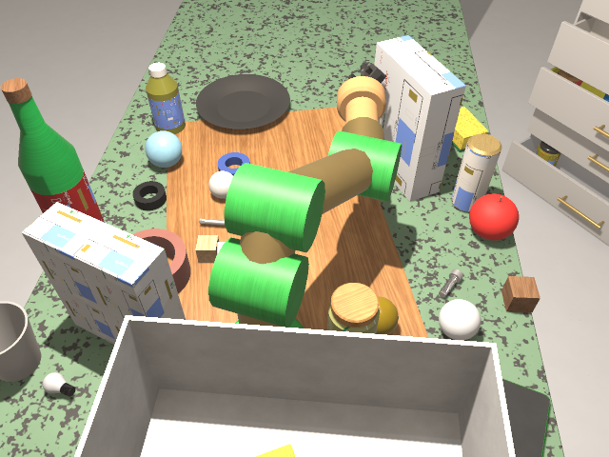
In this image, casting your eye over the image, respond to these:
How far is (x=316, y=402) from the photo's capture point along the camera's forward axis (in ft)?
2.30

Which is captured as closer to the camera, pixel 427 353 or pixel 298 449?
pixel 427 353

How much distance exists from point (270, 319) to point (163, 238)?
1.013ft

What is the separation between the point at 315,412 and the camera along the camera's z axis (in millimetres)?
690

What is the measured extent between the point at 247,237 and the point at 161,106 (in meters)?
0.53

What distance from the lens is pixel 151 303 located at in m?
0.63

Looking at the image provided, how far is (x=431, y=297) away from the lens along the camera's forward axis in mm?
813

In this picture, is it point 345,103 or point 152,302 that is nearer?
point 152,302

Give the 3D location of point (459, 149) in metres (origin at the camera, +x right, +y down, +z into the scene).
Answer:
(0.297, -0.151, 1.035)

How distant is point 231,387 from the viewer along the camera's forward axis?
2.270ft

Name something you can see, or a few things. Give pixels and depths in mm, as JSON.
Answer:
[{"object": "block", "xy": [520, 294], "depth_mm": 771}, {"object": "bottle", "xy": [165, 100], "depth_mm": 1013}]

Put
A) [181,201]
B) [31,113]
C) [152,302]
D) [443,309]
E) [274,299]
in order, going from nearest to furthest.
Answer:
[274,299] → [152,302] → [31,113] → [443,309] → [181,201]

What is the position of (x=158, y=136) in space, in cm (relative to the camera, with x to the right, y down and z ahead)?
(-26.1, -16.4, 96.4)

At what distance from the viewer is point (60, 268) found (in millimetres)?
653

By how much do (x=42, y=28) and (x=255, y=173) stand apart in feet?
8.57

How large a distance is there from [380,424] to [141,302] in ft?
1.09

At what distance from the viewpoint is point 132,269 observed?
59.3 cm

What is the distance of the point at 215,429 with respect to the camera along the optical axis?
67.6 cm
